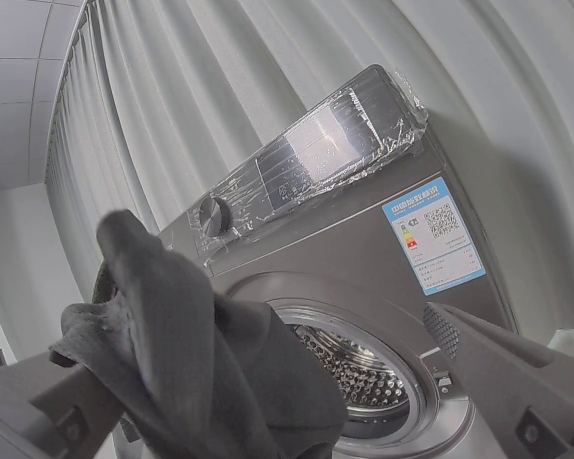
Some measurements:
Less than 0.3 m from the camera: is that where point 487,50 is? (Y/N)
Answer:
N
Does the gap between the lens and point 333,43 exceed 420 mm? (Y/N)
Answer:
Y
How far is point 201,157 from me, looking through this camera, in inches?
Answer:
40 in
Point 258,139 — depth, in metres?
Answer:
0.91 m
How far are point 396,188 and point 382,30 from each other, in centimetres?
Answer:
53 cm
